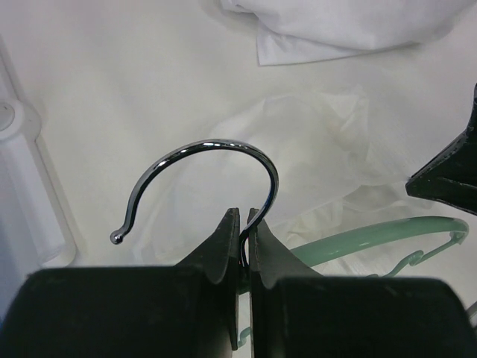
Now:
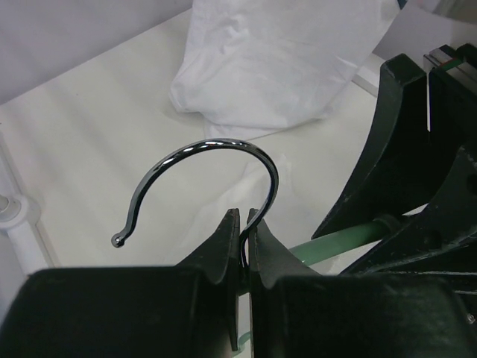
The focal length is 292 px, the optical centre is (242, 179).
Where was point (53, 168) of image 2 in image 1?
[57, 70]
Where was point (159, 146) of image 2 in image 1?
[194, 56]
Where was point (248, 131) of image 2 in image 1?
[317, 50]
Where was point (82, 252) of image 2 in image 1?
[90, 183]
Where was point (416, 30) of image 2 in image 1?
out of view
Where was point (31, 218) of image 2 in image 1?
[28, 132]
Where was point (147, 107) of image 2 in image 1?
[182, 0]
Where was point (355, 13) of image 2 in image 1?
out of view
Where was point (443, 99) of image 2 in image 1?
moved
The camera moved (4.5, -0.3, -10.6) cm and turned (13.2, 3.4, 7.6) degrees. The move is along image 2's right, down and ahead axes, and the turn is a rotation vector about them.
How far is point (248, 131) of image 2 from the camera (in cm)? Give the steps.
Match in image 1: (317, 50)
Lens distortion: small
Without the rotation = (317, 50) rotated by (-13.2, -3.4, -7.6) degrees = (282, 118)
Parallax in x = 282 - 248 = 34 px
Pixels from centre = 282 - 242 = 40 px
Depth = (focal length * move right - pixels from centre * move ahead) / parallax = (292 * 4.5 - 40 * (-10.6)) / 34 = (1314 - (-424)) / 34 = 1738 / 34 = 51.1 cm
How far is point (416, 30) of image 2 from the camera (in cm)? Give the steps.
Match in image 1: out of view, so can't triangulate
Depth by eye ≈ 55.7 cm
